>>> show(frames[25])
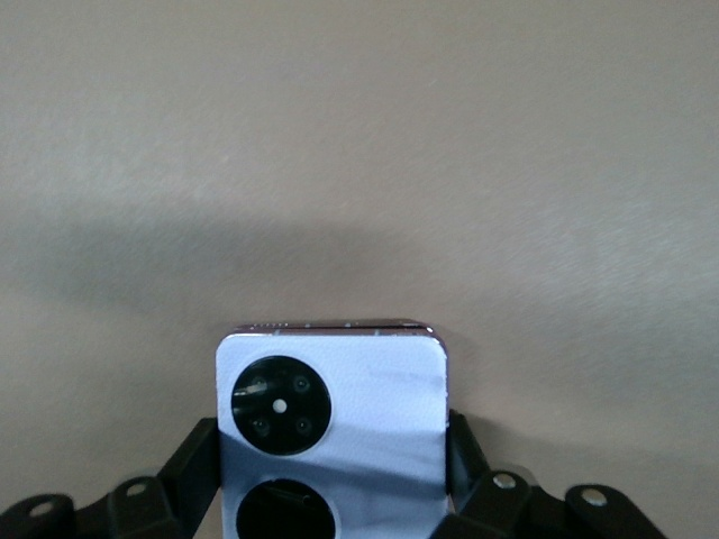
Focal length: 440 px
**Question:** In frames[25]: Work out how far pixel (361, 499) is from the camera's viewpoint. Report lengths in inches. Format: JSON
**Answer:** {"result_in": 5.2}

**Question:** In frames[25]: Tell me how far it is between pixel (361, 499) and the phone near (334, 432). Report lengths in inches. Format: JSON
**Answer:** {"result_in": 0.9}

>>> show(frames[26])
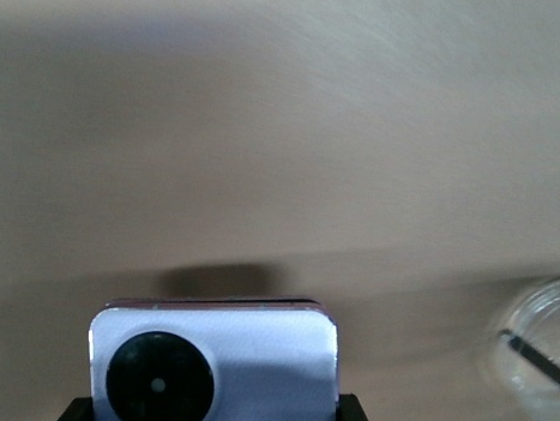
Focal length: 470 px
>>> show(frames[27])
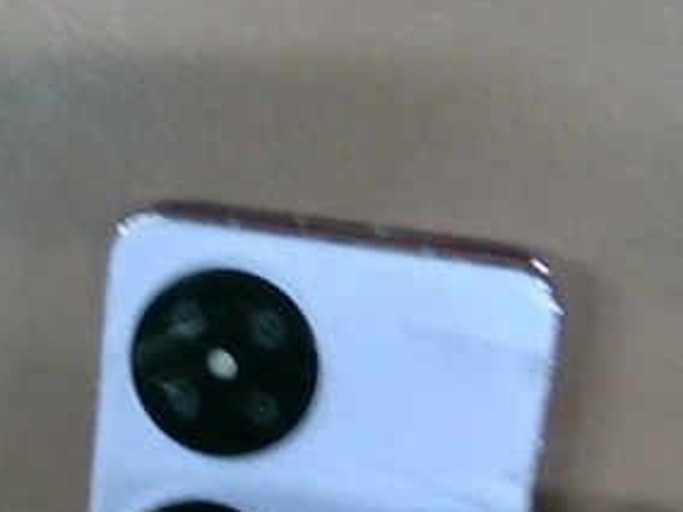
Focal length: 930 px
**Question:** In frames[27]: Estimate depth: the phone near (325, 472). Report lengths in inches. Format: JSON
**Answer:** {"result_in": 6.0}

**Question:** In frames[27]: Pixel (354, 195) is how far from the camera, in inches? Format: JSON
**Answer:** {"result_in": 6.2}

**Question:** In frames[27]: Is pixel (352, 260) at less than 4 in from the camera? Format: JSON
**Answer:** {"result": false}

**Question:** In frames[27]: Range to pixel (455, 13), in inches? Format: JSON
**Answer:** {"result_in": 5.9}

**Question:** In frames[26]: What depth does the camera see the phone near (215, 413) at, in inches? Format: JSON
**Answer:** {"result_in": 5.0}

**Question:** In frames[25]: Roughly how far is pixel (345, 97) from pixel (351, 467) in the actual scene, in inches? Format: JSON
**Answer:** {"result_in": 4.8}

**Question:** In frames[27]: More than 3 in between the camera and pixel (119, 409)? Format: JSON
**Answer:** {"result": true}

